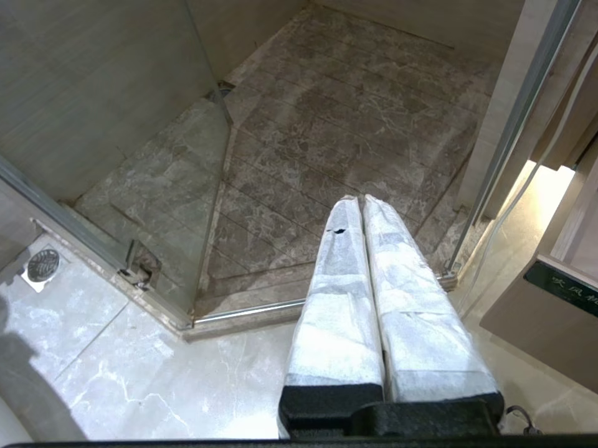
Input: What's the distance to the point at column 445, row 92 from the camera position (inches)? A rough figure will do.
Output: About 42 in.
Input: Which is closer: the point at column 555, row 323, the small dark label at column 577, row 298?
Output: The small dark label at column 577, row 298 is nearer the lens.
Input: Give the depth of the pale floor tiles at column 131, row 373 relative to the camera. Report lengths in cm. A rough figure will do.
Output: Estimated at 76 cm.
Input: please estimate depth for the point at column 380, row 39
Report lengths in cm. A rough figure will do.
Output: Approximately 119 cm.
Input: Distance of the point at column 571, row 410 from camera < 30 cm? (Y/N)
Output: N.
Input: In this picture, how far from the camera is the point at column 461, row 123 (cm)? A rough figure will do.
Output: Depth: 100 cm.
